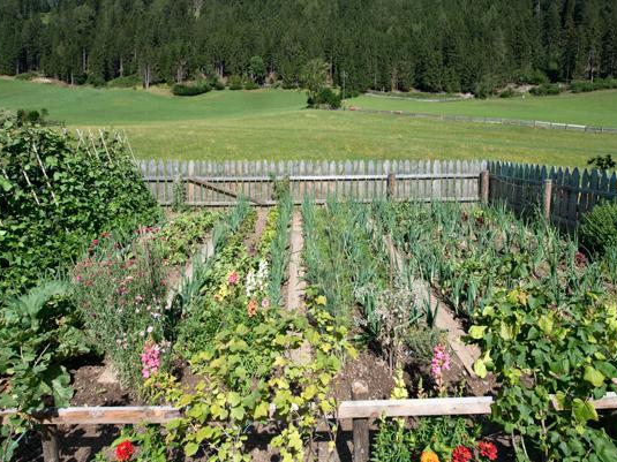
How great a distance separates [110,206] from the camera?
8040 mm

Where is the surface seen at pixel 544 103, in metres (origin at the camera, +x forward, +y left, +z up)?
(59.90, -31.34, 16.97)

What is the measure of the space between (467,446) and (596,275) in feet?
11.3

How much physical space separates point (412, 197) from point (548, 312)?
31.3ft

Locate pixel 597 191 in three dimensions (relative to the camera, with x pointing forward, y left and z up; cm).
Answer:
(764, -490, 66)

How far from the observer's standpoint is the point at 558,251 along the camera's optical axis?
19.2 ft

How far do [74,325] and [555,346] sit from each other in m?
4.03

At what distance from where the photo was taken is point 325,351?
239cm

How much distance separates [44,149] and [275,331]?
602cm

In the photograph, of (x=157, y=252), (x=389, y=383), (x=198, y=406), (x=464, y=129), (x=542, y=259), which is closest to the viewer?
(x=198, y=406)

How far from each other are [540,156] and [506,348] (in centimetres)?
2052

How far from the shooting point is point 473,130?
103 ft

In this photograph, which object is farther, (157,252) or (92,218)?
(92,218)

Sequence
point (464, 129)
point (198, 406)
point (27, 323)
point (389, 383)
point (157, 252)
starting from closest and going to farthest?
point (198, 406) → point (27, 323) → point (389, 383) → point (157, 252) → point (464, 129)

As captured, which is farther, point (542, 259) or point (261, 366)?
point (542, 259)

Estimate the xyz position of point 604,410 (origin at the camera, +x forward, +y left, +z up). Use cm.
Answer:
(270, -177, -107)

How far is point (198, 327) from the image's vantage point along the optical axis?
4.24 meters

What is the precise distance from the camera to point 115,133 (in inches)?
385

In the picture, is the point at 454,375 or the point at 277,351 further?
the point at 454,375

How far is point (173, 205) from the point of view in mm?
11484

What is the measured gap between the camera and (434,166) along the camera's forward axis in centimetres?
1203

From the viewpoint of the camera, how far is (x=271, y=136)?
941 inches

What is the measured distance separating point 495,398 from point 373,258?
3.84 metres
